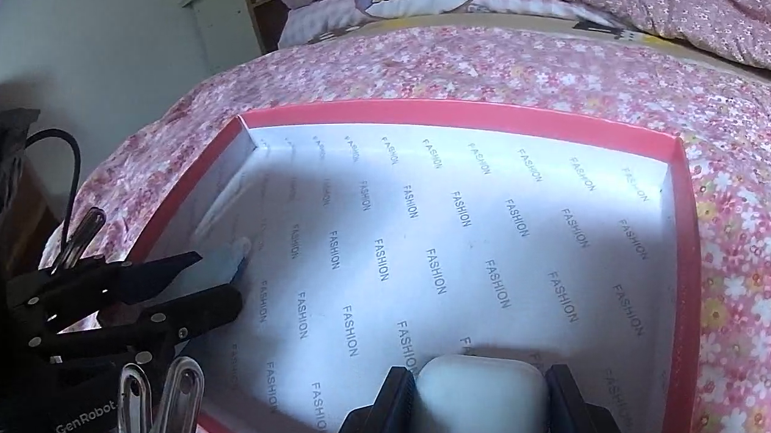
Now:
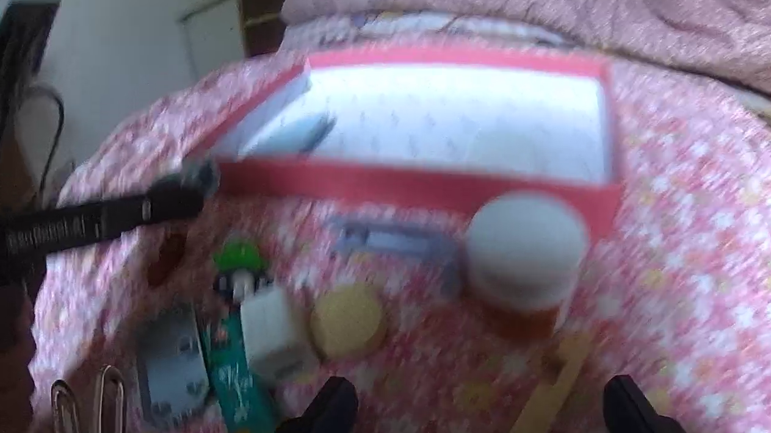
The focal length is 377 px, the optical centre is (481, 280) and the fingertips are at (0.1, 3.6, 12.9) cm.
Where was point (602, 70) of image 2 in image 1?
[675, 147]
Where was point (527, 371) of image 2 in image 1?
out of view
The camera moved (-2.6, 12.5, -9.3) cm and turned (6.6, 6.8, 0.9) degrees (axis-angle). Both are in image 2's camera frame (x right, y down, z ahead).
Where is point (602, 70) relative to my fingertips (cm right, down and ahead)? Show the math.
Same point in image 1: (675, 147)
Lens distortion: too large to triangulate
Depth by eye ≈ 25.6 cm
Right of the camera ≈ 9.7 cm
Down from the camera ≈ -16.8 cm
From the fingertips = (right, down, depth) − fingertips = (9.7, -16.8, 25.6) − (0.1, 3.6, 12.9) = (9.6, -20.4, 12.7) cm
Between the fingers? no
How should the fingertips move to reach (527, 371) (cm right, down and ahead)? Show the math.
Same point in image 1: out of view, so can't triangulate
Depth by eye ≈ 13.8 cm
Right of the camera = (x − centre x) × depth / focal length = (527 − 481) × 13.8 / 377 = 1.7 cm
Down from the camera = (y − centre y) × depth / focal length = (371 − 280) × 13.8 / 377 = 3.3 cm
From the fingertips = (right, down, depth) − fingertips = (1.7, 3.3, 13.8) − (0.1, 3.6, 12.9) = (1.6, -0.3, 0.9) cm
Between the fingers? maybe
